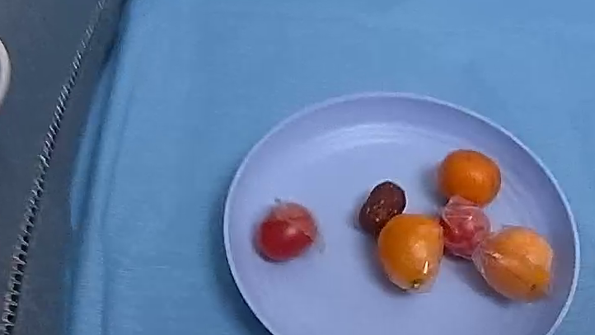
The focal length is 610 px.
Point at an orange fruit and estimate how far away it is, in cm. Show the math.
Location: (466, 174)
Endpoints: (439, 170), (500, 183)
Span in pixels = √((500 - 439)² + (183 - 170)²) = 62 px
Real span ≈ 3.8 cm
Distance from the camera = focal length · real span / span in pixels = 610 · 3.8 / 62 = 37.4 cm
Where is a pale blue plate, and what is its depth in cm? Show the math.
Location: (329, 304)
Endpoints: (231, 186), (570, 299)
Span in pixels = √((570 - 231)² + (299 - 186)²) = 357 px
Real span ≈ 19.8 cm
Distance from the camera = focal length · real span / span in pixels = 610 · 19.8 / 357 = 33.8 cm
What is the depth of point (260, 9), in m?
0.484
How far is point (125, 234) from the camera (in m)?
0.340
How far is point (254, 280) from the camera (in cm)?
32.1
